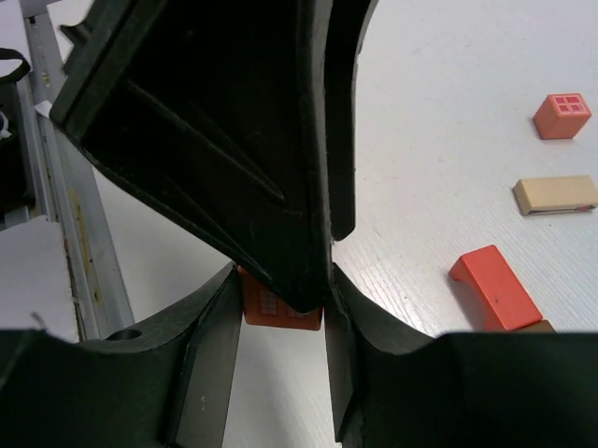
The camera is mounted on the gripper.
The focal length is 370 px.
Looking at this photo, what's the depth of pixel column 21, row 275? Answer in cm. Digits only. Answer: 31.0
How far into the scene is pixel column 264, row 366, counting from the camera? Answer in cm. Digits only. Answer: 26.6
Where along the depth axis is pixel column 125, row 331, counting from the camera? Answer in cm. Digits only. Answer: 7.9
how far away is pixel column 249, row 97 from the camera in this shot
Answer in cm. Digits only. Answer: 8.6
